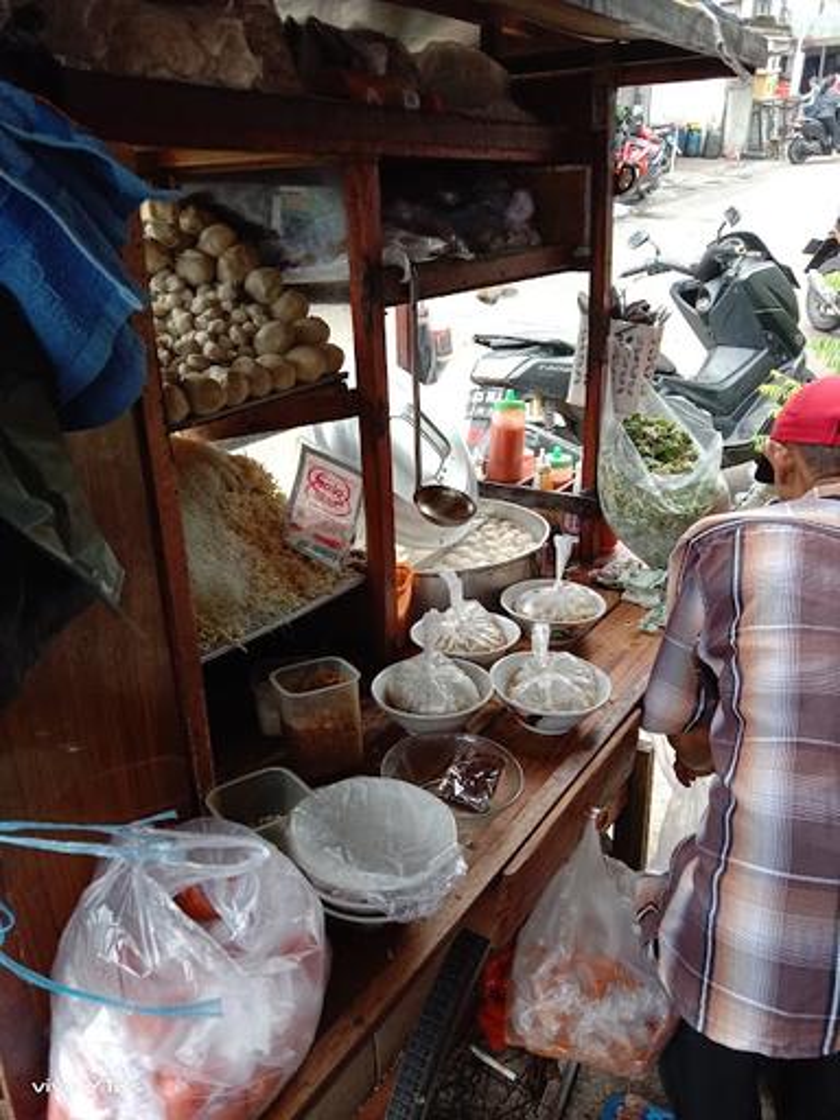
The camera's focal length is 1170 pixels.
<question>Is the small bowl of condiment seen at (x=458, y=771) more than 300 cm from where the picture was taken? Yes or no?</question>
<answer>No.</answer>
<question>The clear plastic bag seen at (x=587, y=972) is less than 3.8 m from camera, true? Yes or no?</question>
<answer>Yes.</answer>
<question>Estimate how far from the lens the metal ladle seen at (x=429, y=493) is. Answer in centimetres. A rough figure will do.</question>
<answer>About 188 cm from the camera.</answer>
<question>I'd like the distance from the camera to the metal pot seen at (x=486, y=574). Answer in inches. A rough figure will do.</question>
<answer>Maybe 77 in.</answer>
